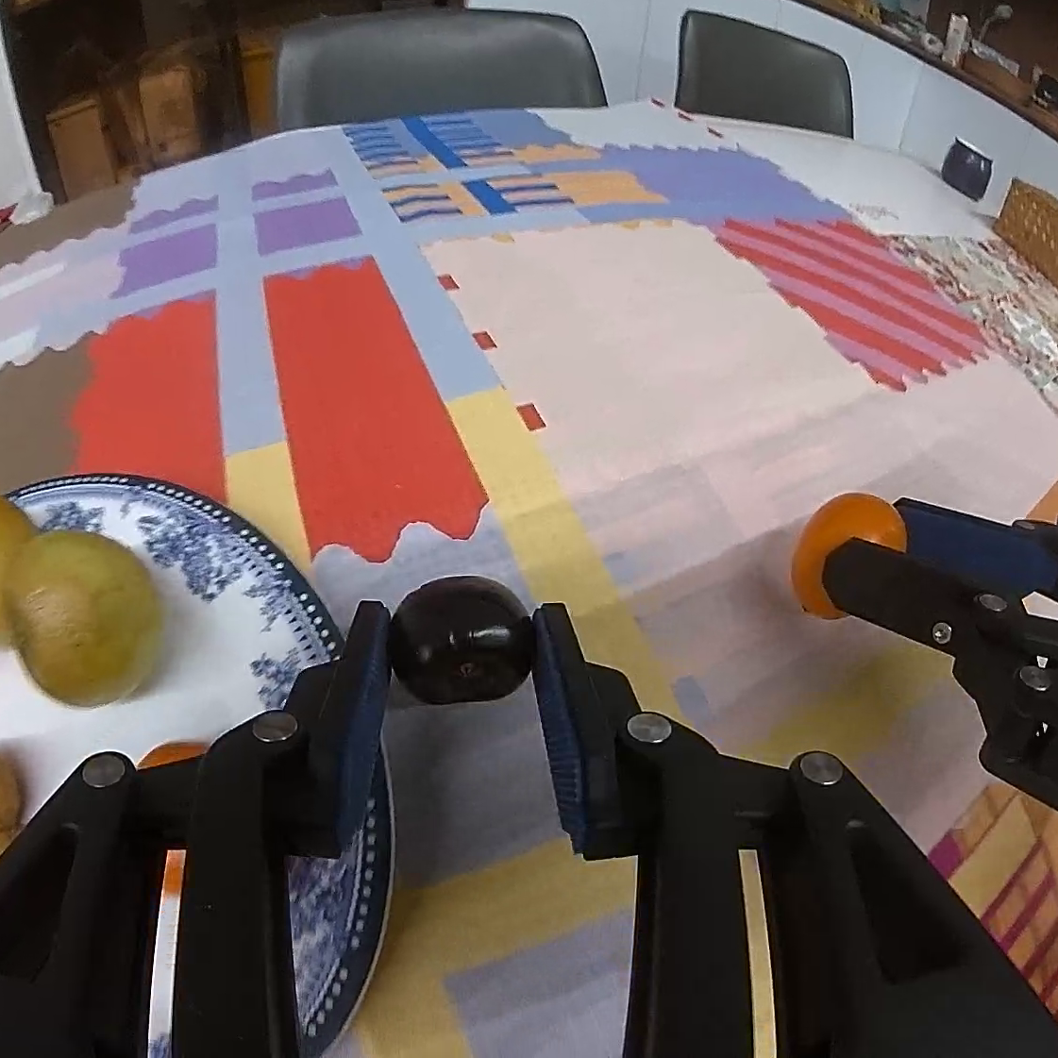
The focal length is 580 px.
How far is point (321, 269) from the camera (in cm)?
28.8
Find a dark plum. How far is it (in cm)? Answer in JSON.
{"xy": [461, 650], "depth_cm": 11.0}
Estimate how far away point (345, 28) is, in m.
0.45
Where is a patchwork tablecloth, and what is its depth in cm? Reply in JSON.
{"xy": [657, 361], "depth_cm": 24.4}
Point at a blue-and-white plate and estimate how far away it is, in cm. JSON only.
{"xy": [242, 549], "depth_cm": 16.5}
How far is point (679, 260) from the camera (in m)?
0.31
